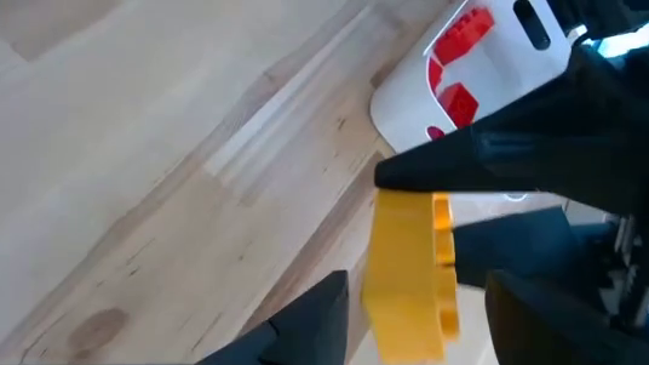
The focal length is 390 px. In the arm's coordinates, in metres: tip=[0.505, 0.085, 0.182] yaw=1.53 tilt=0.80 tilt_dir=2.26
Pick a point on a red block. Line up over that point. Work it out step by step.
Red block: at (470, 28)
Going straight down, the gripper lands at: (422, 285)
Gap right in the image: about 0.199 m
Gap up in the image: about 0.234 m
Image right, in the arm's axes = (cos(yaw), sin(yaw)) = (cos(1.53), sin(1.53)) = (0.041, 0.999)
Image up, in the arm's axes = (-sin(yaw), cos(yaw)) = (-0.999, 0.041)
Move = gap right * image right + gap up * image up = 0.199 * (0.041, 0.999) + 0.234 * (-0.999, 0.041) = (-0.226, 0.208) m
Goal = tip + move = (0.505, 0.085) + (-0.226, 0.208) = (0.279, 0.293) m
Distance to move = sqrt((-0.226)^2 + 0.208^2) = 0.307 m
Lined up before the move (within 0.02 m)? 0.307 >= 0.02, so no
